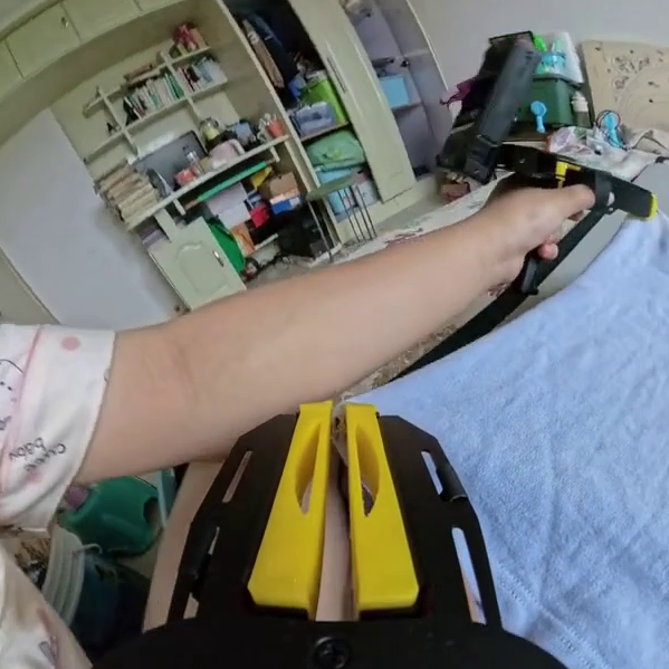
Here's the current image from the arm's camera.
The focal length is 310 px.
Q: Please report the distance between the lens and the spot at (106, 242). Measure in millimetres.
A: 2187
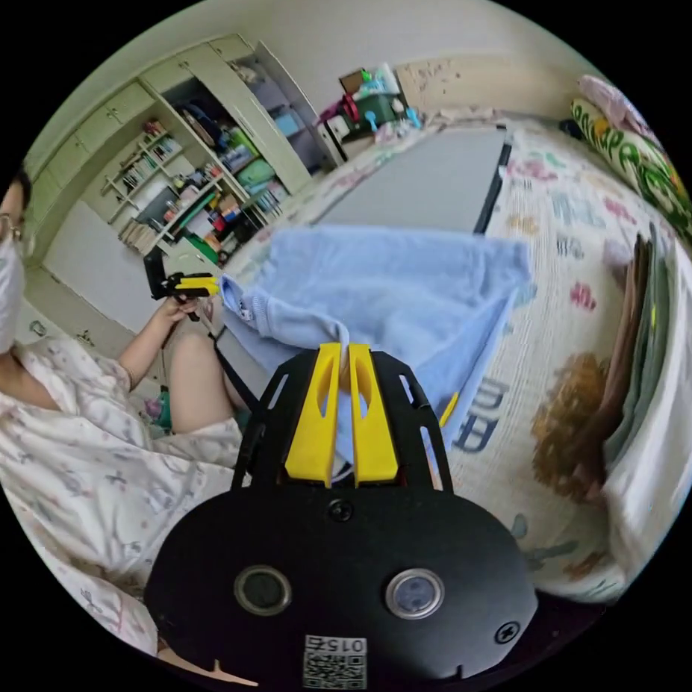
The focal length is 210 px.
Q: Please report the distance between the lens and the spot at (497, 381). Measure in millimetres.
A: 211
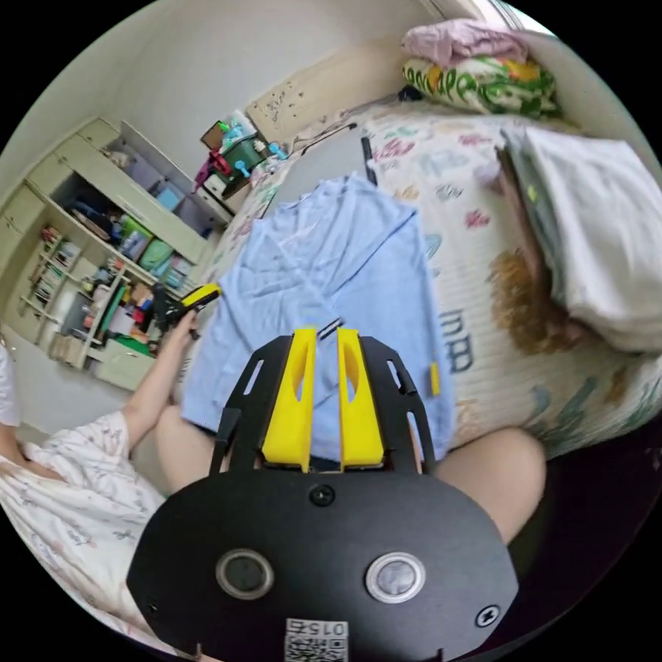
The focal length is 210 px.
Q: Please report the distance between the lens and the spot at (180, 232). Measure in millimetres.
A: 2245
